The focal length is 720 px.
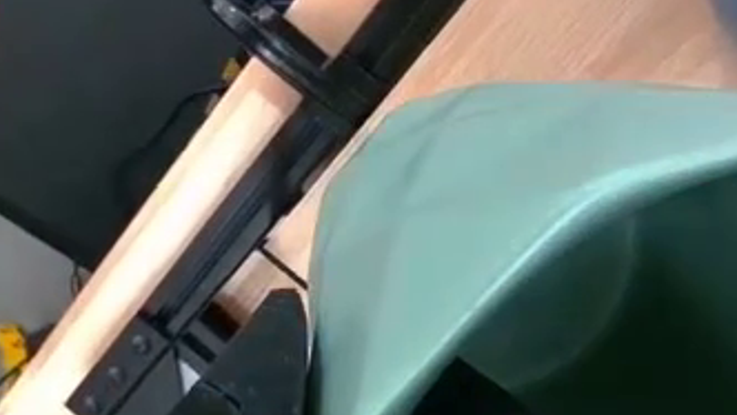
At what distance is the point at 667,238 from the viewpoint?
0.481 feet

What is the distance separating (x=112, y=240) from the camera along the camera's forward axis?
1.192 metres

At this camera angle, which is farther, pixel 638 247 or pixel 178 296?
pixel 178 296

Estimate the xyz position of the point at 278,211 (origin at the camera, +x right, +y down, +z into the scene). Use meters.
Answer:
(-0.034, 0.002, 0.265)

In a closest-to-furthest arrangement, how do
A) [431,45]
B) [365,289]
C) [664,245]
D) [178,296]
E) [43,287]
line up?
[365,289] < [664,245] < [431,45] < [178,296] < [43,287]

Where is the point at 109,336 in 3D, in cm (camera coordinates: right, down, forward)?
(-11.7, 5.8, 31.1)

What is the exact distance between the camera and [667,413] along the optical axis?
0.473 feet

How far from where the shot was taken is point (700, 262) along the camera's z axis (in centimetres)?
14.3

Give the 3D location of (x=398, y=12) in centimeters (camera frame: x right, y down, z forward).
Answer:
(0.9, -6.5, 24.3)

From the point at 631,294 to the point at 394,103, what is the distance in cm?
10.2

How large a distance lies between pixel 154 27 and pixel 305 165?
3.041 feet

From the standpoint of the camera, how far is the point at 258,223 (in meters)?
0.268

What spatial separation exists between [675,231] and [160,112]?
3.494ft

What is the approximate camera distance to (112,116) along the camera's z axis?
1.136 metres

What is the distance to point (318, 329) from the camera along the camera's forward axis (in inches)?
3.59

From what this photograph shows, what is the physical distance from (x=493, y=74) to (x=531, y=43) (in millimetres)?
14

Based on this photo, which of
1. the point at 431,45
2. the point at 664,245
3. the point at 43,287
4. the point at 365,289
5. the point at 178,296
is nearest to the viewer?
the point at 365,289

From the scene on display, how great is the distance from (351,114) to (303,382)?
0.579 feet

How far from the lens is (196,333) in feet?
0.943

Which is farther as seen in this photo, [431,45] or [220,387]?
[431,45]

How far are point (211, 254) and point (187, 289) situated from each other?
2.0 cm

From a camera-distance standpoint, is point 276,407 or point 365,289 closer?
point 276,407

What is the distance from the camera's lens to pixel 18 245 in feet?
4.105
